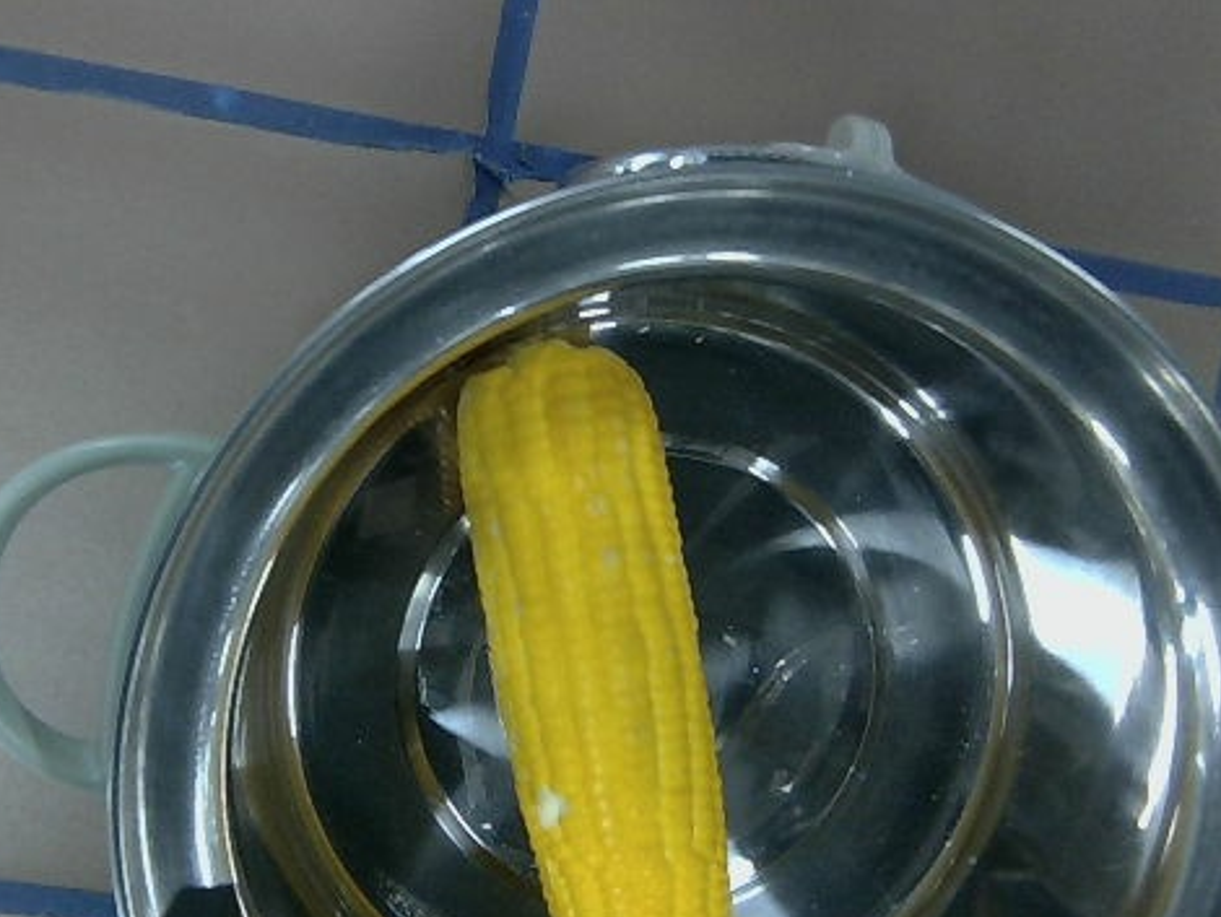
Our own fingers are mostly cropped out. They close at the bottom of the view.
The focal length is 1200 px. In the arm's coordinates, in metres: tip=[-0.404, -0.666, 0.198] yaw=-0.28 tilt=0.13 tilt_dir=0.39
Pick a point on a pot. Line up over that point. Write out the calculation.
Pot: pixel (1004, 635)
Going straight down, the gripper lands at: (513, 719)
Error right in the picture ≈ 0.130 m
Error up in the picture ≈ 0.010 m
Picture right, in the arm's axes = (cos(yaw), sin(yaw)) = (cos(-0.28), sin(-0.28)) = (0.961, -0.276)
Picture up, in the arm's axes = (-sin(yaw), cos(yaw)) = (0.276, 0.961)
Move = error right × picture right + error up × picture up = 0.130 × (0.961, -0.276) + 0.010 × (0.276, 0.961) = (0.128, -0.026) m
New position = tip + move = (-0.404, -0.666) + (0.128, -0.026) = (-0.276, -0.692) m
Length of the move = √(0.128² + (-0.026)²) = 0.131 m
Already lined up (within 0.02 m)? 0.131 ≥ 0.02, so no
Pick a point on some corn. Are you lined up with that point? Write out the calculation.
Corn: pixel (598, 681)
Going straight down, the gripper lands at: (513, 719)
Error right in the picture ≈ 0.018 m
Error up in the picture ≈ 0.009 m
Picture right, in the arm's axes = (cos(yaw), sin(yaw)) = (cos(-0.28), sin(-0.28)) = (0.961, -0.276)
Picture up, in the arm's axes = (-sin(yaw), cos(yaw)) = (0.276, 0.961)
Move = error right × picture right + error up × picture up = 0.018 × (0.961, -0.276) + 0.009 × (0.276, 0.961) = (0.020, 0.004) m
New position = tip + move = (-0.404, -0.666) + (0.020, 0.004) = (-0.384, -0.662) m
Length of the move = √(0.020² + 0.004²) = 0.02040 m
Lined up (within 0.02 m)? 0.02040 ≥ 0.02, so no
